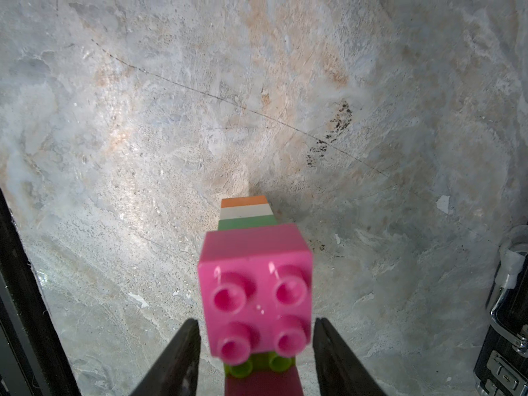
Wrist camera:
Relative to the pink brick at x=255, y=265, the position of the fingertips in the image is lower.
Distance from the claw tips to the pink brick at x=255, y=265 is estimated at 43 millimetres.
